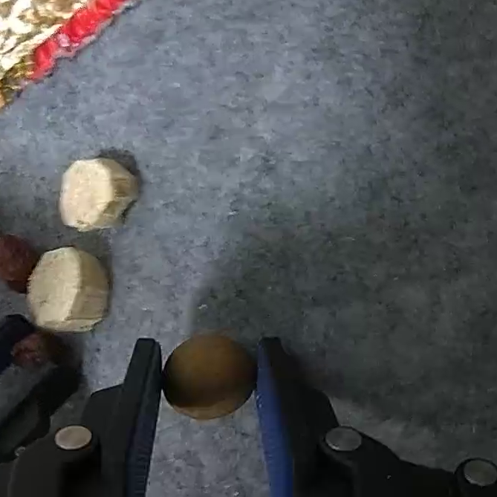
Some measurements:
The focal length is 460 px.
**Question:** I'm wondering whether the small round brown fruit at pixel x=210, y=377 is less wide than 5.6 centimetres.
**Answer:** yep

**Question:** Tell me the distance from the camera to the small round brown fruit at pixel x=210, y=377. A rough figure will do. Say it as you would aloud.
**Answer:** twelve centimetres

